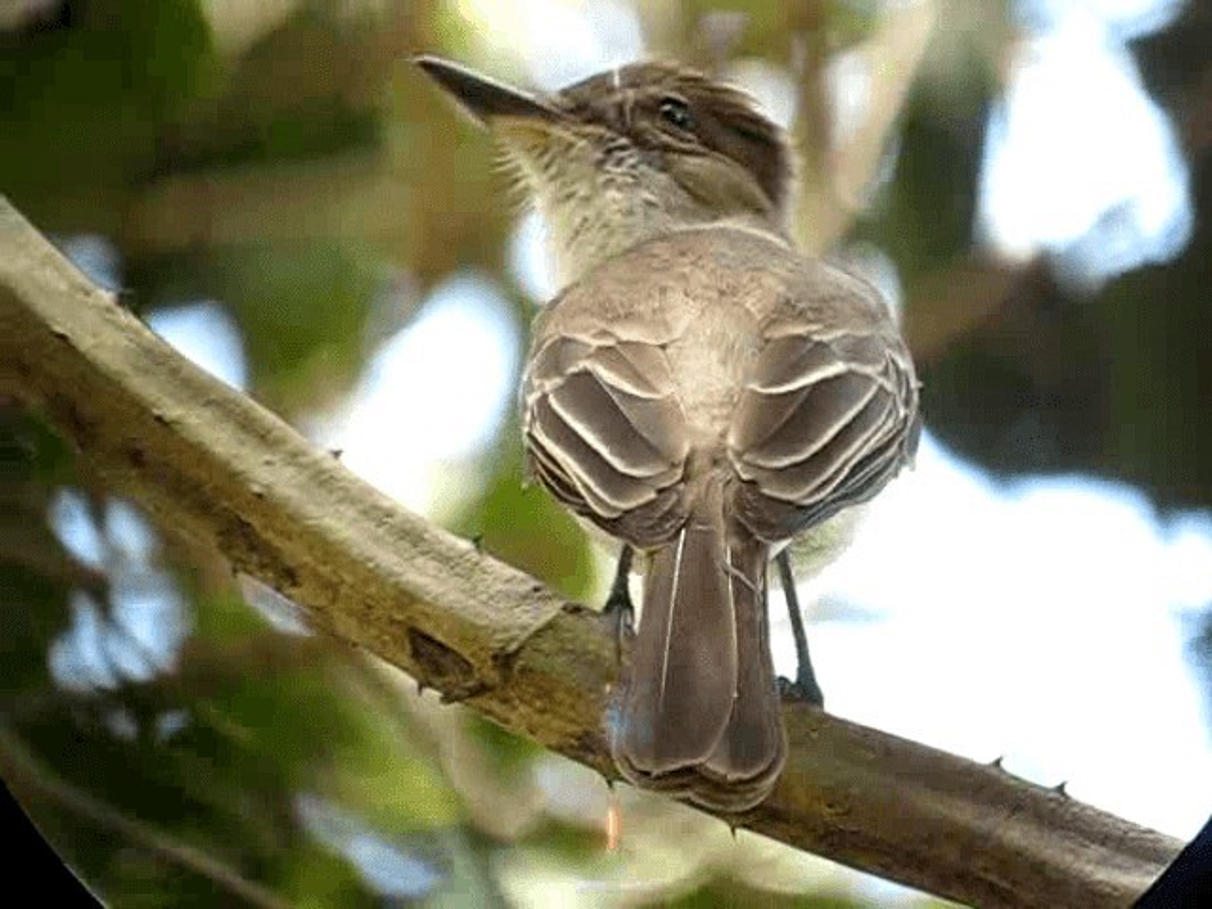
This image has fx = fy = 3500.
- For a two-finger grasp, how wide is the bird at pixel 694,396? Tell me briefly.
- Roughly 3.1 inches.
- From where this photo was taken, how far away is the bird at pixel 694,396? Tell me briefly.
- Somewhere near 27.4 inches.
